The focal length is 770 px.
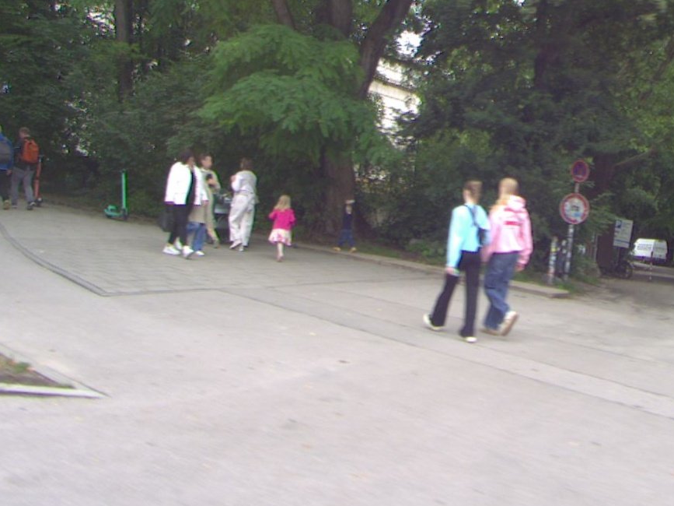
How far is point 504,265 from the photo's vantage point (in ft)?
27.6

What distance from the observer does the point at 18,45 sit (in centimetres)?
2998

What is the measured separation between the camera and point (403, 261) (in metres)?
15.1

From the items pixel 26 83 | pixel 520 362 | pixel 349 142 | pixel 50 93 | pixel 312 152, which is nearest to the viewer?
pixel 520 362

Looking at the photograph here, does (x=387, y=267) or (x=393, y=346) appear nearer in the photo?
(x=393, y=346)

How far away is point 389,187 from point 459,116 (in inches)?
205

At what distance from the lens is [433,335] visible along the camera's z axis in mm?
8319

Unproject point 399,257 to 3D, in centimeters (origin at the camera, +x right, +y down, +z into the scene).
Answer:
(128, 9, 1573)

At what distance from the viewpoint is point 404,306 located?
1019cm

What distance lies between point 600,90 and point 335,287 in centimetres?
766

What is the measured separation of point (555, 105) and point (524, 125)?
2.60ft

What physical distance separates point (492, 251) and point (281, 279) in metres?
4.23

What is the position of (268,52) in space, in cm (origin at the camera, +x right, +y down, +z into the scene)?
(-121, -354, 1459)

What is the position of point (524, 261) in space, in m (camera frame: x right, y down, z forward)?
(2.14, 0.11, 8.61)

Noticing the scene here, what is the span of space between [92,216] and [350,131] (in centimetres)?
785

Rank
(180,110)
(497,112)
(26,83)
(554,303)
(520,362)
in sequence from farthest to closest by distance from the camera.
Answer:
(26,83) > (180,110) > (497,112) > (554,303) > (520,362)

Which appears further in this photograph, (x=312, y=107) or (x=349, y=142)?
(x=349, y=142)

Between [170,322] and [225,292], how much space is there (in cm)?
213

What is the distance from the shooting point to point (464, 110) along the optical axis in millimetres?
13830

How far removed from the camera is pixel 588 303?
12565 millimetres

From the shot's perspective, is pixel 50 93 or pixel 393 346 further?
pixel 50 93

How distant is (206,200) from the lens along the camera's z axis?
13281 millimetres

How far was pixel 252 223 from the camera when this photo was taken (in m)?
14.9
